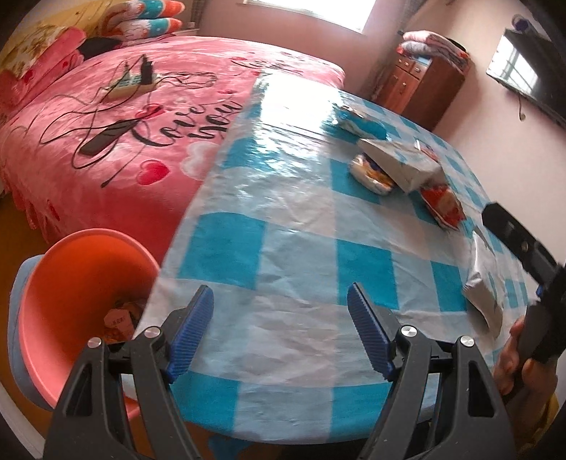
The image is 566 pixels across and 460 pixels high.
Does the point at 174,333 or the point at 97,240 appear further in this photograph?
the point at 97,240

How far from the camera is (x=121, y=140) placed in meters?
0.312

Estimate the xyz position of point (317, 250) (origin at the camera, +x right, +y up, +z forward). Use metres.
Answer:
(0.026, -0.015, 0.163)

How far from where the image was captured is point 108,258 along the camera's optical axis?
0.697 ft

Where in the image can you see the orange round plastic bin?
(85, 283)

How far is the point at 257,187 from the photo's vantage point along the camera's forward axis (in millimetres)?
184

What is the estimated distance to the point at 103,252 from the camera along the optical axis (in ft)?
0.668

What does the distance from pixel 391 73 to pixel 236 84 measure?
2013 mm

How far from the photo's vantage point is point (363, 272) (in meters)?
0.162

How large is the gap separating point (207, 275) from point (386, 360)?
0.362ft

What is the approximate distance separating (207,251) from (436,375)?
206 millimetres

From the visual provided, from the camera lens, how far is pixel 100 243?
194 mm

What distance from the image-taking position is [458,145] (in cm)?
99.5

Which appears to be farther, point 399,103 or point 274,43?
point 274,43

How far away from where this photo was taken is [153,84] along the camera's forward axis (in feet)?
1.502

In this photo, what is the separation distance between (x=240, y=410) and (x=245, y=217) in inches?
5.13

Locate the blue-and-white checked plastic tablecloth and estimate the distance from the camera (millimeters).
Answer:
(283, 225), 168 millimeters

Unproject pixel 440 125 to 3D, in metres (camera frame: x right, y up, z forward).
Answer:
(1.191, 0.782, 1.214)

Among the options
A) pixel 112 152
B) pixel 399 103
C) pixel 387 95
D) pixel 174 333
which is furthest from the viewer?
pixel 387 95

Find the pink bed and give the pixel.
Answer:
[103, 120]
